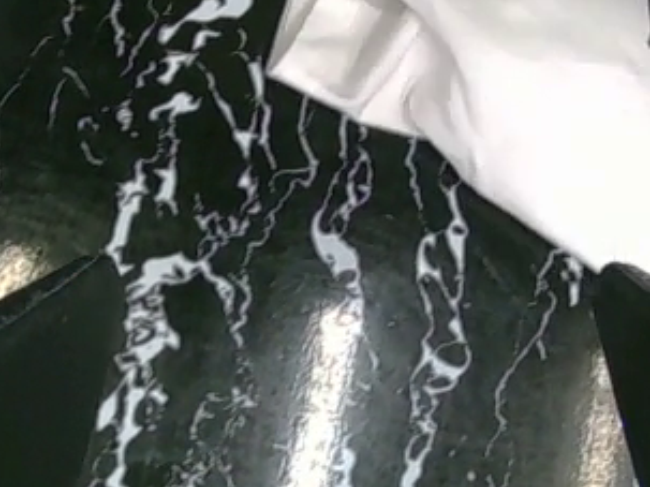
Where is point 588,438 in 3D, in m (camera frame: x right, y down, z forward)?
(0.136, 0.100, 0.431)

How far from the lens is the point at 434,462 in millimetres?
415

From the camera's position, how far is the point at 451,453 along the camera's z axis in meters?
0.417

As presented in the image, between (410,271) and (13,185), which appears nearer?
(13,185)

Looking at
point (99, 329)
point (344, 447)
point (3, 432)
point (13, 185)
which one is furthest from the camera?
point (344, 447)

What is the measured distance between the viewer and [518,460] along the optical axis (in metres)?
0.424

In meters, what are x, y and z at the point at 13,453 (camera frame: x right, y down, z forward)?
(-0.039, 0.027, 0.110)

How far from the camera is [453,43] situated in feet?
1.337

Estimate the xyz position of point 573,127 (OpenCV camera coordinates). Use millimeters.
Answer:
(127, -59, 419)

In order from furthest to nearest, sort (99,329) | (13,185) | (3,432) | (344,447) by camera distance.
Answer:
(344,447), (13,185), (99,329), (3,432)

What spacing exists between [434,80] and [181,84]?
0.126 m

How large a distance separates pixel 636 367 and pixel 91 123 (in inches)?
12.25

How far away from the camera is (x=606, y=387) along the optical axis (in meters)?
0.433

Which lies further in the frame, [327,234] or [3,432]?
[327,234]

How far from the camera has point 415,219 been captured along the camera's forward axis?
0.417m

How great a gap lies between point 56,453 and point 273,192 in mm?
283

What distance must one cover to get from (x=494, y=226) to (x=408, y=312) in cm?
6.3

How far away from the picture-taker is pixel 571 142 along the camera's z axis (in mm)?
420

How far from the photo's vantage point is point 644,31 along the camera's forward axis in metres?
0.416

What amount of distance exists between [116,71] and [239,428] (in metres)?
0.175

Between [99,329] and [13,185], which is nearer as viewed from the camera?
[99,329]

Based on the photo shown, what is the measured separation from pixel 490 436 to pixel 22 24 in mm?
299

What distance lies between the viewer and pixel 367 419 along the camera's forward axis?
410 millimetres
